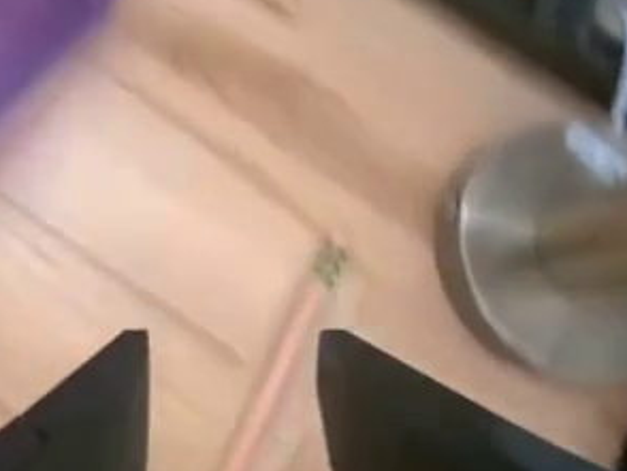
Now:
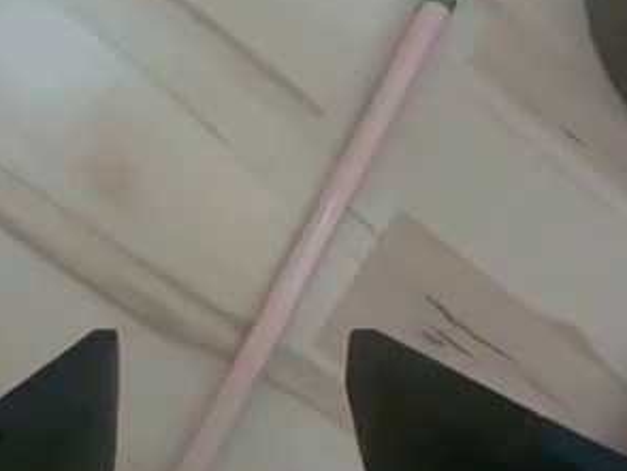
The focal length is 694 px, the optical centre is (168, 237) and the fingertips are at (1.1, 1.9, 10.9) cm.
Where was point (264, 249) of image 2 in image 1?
[203, 466]
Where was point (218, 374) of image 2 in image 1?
out of view
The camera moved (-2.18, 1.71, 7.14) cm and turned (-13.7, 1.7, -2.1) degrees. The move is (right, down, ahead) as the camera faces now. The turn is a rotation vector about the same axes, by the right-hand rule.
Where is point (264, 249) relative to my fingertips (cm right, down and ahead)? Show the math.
Same point in image 1: (203, 466)
Lens distortion: small
Corrected for the turn = (203, 466) rotated by (13.7, -1.7, 2.1) degrees = (176, 293)
Parallax in x = 176 - 264 = -88 px
Pixels from centre = 176 - 168 = 8 px
Depth = (focal length * move right - pixels from centre * move ahead) / parallax = (694 * (-2.18) - 8 * 7.14) / (-88) = (-1512.92 - 57.12) / (-88) = -1570.04 / (-88) = 17.8 cm
Right of the camera = (x - centre x) * depth / focal length = (264 - 168) * 17.8 / 694 = 2.5 cm
Down from the camera = (y - centre y) * depth / focal length = (249 - 237) * 17.8 / 694 = 0.3 cm
Offset = (right, down, depth) - fingertips = (2.5, 0.3, 17.8) - (1.1, 1.9, 10.9) = (1.4, -1.6, 6.9) cm
Between the fingers? no
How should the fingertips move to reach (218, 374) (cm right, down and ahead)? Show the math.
Same point in image 1: out of view, so can't triangulate
Estimated depth: about 17.6 cm
Right of the camera = (x - centre x) * depth / focal length = (218 - 168) * 17.6 / 694 = 1.3 cm
Down from the camera = (y - centre y) * depth / focal length = (374 - 237) * 17.6 / 694 = 3.5 cm
Offset = (right, down, depth) - fingertips = (1.3, 3.5, 17.6) - (1.1, 1.9, 10.9) = (0.2, 1.6, 6.7) cm
Between the fingers? no
